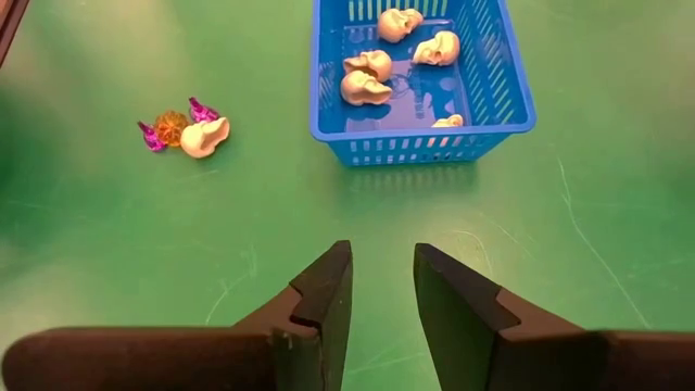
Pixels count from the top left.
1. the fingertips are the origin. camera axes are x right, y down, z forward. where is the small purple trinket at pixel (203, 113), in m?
(-0.115, -0.078, 0.141)
